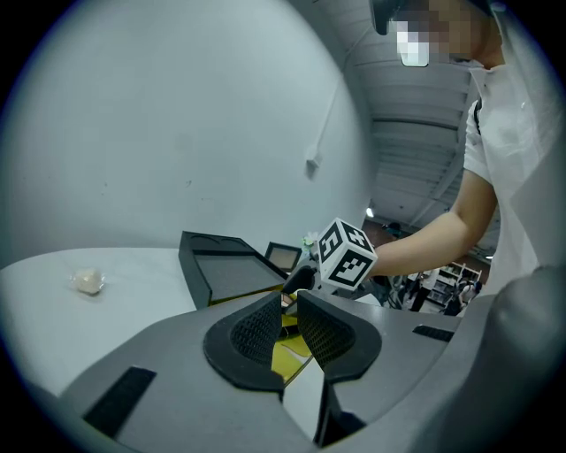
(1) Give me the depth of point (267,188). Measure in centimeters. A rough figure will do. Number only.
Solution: 58
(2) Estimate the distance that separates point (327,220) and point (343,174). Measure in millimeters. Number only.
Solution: 433
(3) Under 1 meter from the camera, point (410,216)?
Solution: no
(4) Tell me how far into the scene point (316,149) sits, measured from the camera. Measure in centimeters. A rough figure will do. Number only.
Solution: 67
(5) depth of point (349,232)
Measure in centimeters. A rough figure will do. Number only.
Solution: 19
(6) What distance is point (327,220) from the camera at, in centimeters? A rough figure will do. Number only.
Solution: 110
